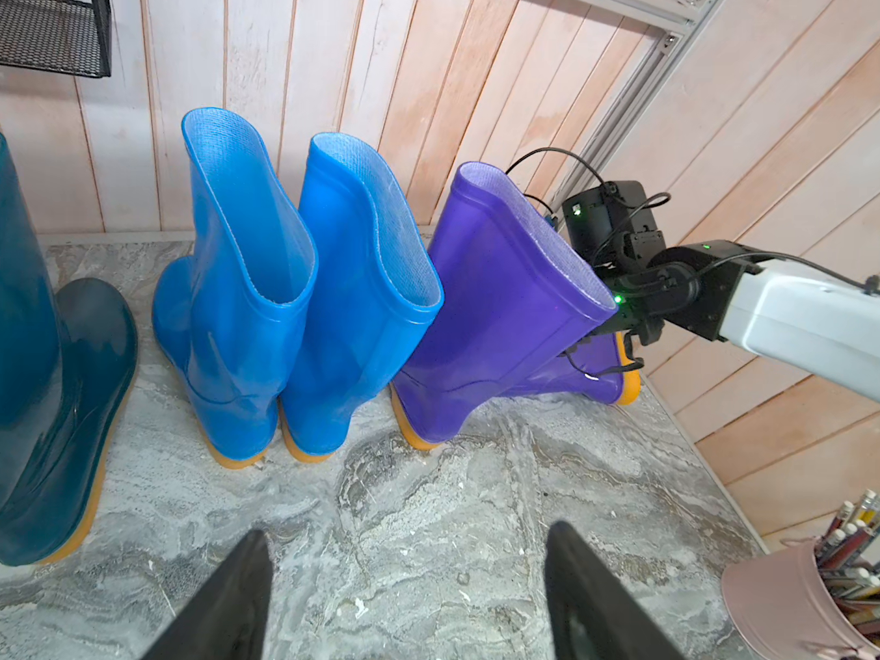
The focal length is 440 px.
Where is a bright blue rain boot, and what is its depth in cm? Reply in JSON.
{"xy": [218, 348], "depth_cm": 29.4}
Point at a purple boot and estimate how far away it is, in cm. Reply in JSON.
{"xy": [525, 297], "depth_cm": 33.4}
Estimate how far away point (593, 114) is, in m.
0.747
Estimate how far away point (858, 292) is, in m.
0.288
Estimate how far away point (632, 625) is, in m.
0.066
